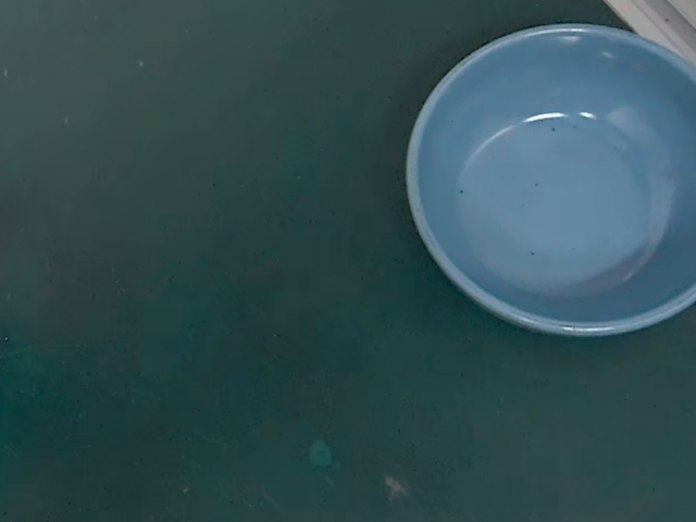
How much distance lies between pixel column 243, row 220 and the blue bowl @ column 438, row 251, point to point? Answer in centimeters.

~9.6 centimeters

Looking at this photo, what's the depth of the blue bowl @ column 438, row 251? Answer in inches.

~12.6 inches

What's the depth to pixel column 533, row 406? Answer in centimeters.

~33.5 centimeters

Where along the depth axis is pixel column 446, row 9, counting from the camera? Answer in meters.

~0.388 meters

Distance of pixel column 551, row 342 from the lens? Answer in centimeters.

~34.1 centimeters

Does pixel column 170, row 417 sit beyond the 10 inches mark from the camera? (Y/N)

Y

